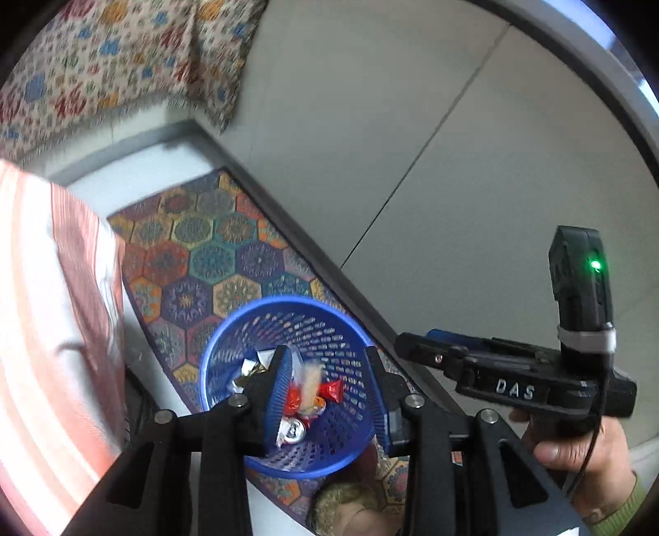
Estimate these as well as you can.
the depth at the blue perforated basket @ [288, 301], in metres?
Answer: ~0.37 m.
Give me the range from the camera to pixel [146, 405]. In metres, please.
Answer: ~0.41 m.
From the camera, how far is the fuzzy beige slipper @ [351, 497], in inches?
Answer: ~15 in.
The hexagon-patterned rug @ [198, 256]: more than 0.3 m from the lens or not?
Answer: Yes.
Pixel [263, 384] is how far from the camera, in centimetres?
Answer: ~9 cm.
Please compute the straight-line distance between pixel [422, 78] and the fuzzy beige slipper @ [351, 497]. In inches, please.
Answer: ~30 in.
